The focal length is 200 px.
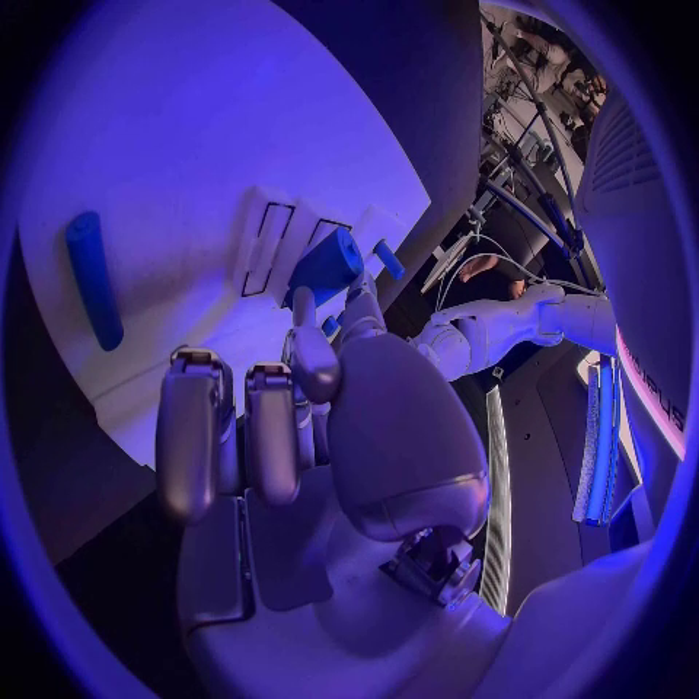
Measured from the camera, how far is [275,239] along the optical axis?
0.342 ft

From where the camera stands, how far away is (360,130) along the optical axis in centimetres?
9.5

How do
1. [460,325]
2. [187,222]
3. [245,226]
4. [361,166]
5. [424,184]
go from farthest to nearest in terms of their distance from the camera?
1. [460,325]
2. [424,184]
3. [361,166]
4. [245,226]
5. [187,222]

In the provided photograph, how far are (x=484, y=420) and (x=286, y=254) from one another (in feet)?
9.823

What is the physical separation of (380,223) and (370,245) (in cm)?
2.4

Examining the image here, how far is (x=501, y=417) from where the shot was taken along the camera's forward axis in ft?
7.104

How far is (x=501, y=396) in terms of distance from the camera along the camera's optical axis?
237.1 centimetres

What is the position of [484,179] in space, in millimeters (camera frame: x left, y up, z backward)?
(-425, 409, -418)

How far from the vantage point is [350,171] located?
0.385 ft

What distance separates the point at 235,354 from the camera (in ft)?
0.586

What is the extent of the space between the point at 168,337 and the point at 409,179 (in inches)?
9.71

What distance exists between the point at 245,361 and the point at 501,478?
8.800ft

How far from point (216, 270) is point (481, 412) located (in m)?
3.014

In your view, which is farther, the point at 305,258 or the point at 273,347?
the point at 273,347

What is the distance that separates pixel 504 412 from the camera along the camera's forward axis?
2.171 m

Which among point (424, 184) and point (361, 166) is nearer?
point (361, 166)

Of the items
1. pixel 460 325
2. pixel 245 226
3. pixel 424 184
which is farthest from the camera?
pixel 460 325

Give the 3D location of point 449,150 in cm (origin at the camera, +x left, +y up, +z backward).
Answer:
(-13.5, 20.3, -18.0)

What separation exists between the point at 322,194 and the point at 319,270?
4.4 centimetres

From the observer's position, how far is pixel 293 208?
96 millimetres

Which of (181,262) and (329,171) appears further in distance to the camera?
(329,171)

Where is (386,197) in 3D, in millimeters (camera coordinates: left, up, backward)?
(-43, 122, -173)

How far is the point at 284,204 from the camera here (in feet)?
0.295
